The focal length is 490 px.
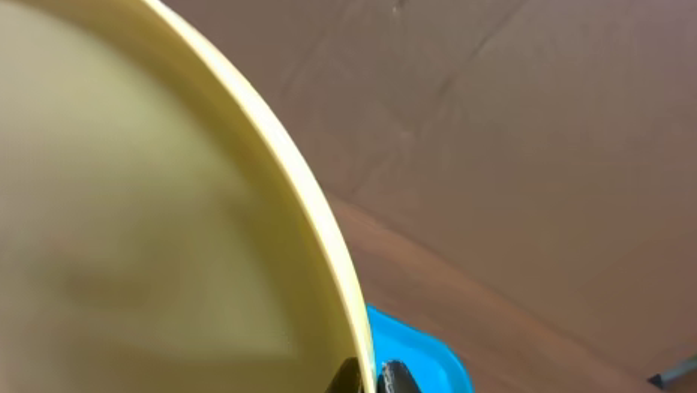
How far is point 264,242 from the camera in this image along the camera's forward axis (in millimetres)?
105

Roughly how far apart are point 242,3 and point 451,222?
0.380 metres

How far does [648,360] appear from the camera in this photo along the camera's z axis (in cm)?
81.7

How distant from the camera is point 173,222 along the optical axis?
0.113 metres

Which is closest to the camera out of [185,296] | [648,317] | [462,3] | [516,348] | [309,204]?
[309,204]

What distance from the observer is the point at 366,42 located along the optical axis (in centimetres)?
53.5

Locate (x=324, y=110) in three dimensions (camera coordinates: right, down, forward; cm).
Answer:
(-2.8, -10.2, 58.3)

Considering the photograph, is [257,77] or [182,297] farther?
[257,77]

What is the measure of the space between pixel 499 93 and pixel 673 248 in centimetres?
37.1

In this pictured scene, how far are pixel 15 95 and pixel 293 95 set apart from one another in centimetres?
46.7

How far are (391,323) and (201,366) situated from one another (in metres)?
0.412

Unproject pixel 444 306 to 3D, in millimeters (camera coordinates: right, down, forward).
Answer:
(123, 141, 615)

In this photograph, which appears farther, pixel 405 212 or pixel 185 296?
pixel 405 212

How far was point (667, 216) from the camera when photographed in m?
0.644

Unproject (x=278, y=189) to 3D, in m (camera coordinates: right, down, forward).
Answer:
(-0.014, -0.001, 0.100)

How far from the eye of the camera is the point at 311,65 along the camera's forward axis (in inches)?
21.77

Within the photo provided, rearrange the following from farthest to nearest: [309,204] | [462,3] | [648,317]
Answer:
[648,317] → [462,3] → [309,204]

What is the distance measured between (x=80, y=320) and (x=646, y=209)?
0.698 m

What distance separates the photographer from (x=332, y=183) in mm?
643

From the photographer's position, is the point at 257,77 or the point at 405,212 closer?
the point at 257,77

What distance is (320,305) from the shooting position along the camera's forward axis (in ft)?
0.338

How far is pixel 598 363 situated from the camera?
77.4cm

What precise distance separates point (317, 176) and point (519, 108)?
0.867 feet
